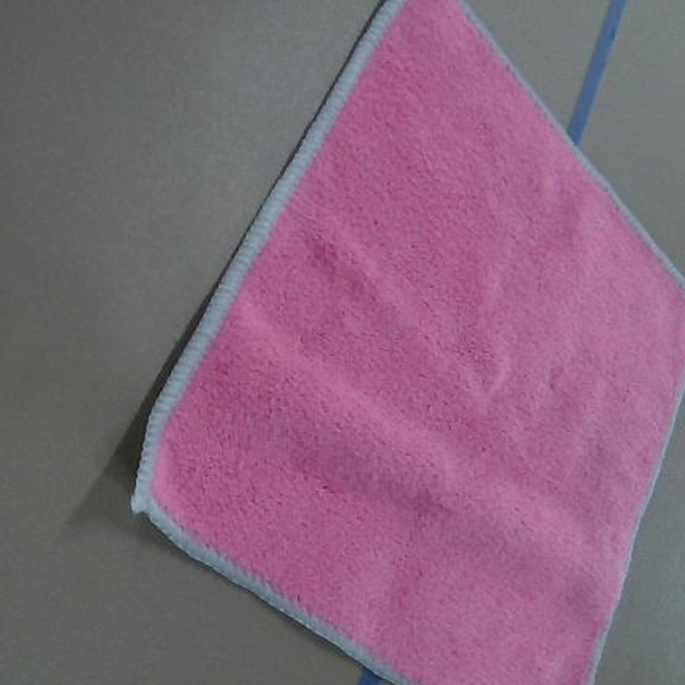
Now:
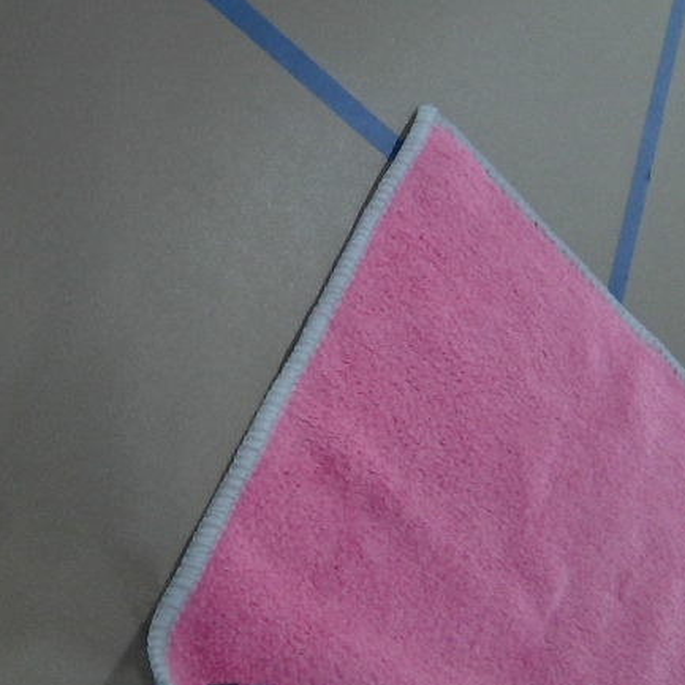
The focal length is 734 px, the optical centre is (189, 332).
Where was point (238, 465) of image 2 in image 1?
[246, 246]
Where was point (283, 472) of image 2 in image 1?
[283, 255]
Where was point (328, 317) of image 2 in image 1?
[324, 131]
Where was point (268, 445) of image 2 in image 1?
[270, 232]
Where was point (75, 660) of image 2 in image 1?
[117, 381]
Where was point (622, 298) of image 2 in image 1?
[577, 140]
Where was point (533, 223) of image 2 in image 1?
[505, 66]
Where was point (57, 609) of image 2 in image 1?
[104, 342]
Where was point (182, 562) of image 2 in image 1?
[201, 317]
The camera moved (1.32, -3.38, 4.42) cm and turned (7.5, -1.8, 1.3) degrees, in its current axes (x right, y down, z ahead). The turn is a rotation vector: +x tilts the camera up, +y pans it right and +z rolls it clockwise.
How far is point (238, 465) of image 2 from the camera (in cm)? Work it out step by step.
Match in image 1: (246, 246)
Lens distortion: small
Corrected for the turn = (246, 246) rotated by (-7.5, 1.8, -1.3) degrees = (268, 341)
Parallax in y = 341 - 465 = -124 px
Pixels from centre = 341 - 332 = 9 px
Depth = (focal length * move down - pixels from centre * move ahead) / parallax = (734 * (-3.38) - 9 * 4.42) / (-124) = (-2480.92 - 39.78) / (-124) = -2520.7 / (-124) = 20.3 cm
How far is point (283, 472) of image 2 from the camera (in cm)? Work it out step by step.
Match in image 1: (283, 255)
Lens distortion: small
Corrected for the turn = (283, 255) rotated by (-7.5, 1.8, -1.3) degrees = (305, 349)
Parallax in y = 349 - 472 = -123 px
Pixels from centre = 349 - 332 = 17 px
Depth = (focal length * move down - pixels from centre * move ahead) / parallax = (734 * (-3.38) - 17 * 4.42) / (-123) = (-2480.92 - 75.14) / (-123) = -2556.06 / (-123) = 20.8 cm
